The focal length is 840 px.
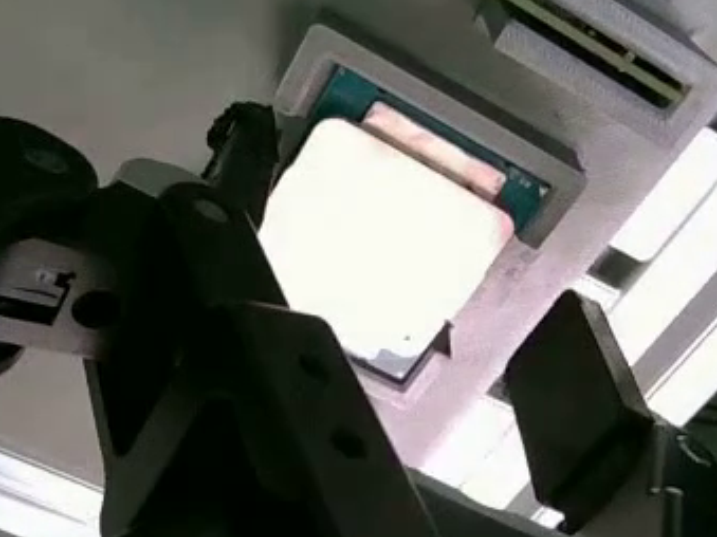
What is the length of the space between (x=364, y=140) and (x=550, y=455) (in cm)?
6.3

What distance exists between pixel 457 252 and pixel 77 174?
0.253 ft

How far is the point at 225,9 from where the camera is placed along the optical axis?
154 millimetres

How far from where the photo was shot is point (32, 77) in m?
0.162

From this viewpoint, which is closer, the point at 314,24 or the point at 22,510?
the point at 314,24

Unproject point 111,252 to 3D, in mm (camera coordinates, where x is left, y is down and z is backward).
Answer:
(31, -2, -103)

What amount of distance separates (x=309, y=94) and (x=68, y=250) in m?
0.063

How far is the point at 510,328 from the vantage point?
0.187 m

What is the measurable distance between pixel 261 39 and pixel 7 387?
4.23 inches

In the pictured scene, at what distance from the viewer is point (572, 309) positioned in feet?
0.490

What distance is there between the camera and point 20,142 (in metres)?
0.106

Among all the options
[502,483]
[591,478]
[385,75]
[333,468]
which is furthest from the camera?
[502,483]

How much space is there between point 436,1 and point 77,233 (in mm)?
82

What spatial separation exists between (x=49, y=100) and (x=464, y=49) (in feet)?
0.265

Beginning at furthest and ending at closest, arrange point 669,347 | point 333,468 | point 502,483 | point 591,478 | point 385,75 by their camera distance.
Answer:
point 502,483 → point 669,347 → point 385,75 → point 591,478 → point 333,468

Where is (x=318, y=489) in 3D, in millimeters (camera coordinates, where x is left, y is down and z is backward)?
(4, 20, -74)

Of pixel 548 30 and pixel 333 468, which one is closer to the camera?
pixel 333 468

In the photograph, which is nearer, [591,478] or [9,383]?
[591,478]

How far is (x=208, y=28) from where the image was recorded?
0.513ft

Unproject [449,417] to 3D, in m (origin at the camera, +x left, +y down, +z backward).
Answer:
(-0.022, 0.036, -0.202)

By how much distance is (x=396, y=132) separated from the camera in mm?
150

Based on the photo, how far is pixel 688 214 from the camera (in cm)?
17.8

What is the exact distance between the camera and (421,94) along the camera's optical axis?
148 mm
